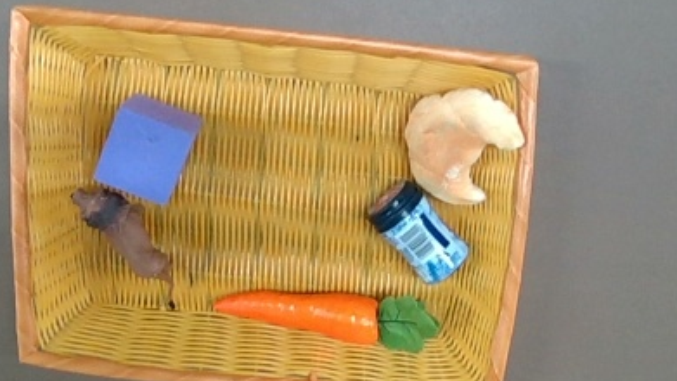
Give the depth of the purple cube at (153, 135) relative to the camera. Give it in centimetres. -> The depth is 50.2 centimetres.
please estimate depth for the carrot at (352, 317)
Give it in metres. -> 0.561 metres from the camera.
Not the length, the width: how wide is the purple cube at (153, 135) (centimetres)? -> Probably around 5.9 centimetres.
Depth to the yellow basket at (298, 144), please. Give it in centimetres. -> Close to 56.6 centimetres.
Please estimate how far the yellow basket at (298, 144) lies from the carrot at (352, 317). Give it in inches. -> Around 6.0 inches.
